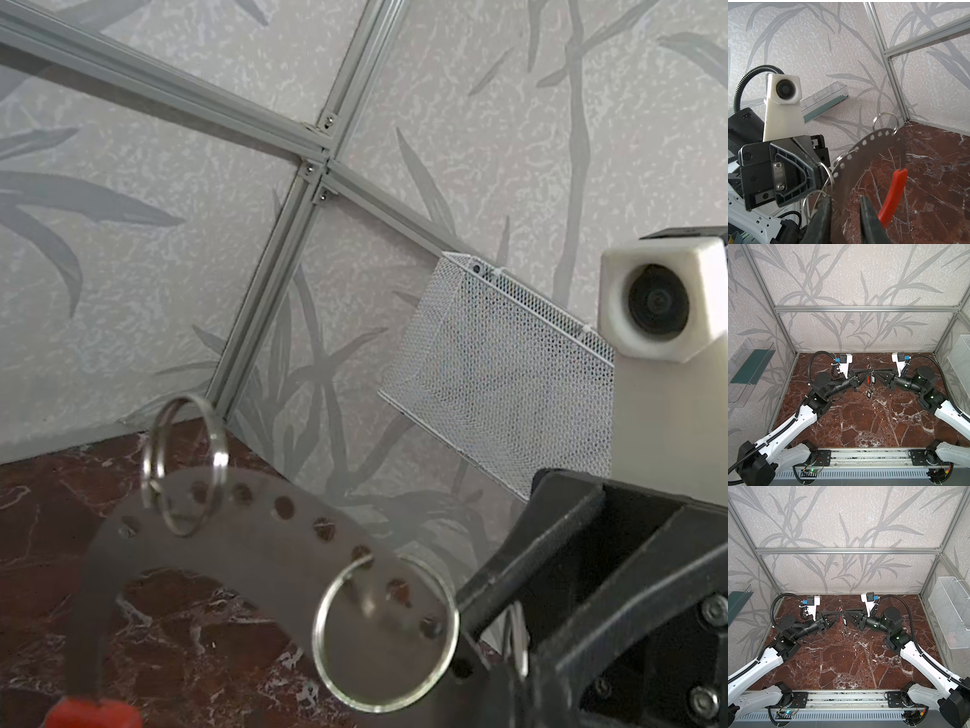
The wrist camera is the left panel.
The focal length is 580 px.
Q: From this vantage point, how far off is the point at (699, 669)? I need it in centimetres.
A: 13.2 cm
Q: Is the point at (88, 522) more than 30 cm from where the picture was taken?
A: yes
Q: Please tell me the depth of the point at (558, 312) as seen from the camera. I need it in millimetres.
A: 676 mm
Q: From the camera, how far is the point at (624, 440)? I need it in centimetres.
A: 17.6 cm
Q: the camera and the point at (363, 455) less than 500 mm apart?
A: no
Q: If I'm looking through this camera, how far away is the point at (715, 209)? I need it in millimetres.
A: 588 mm
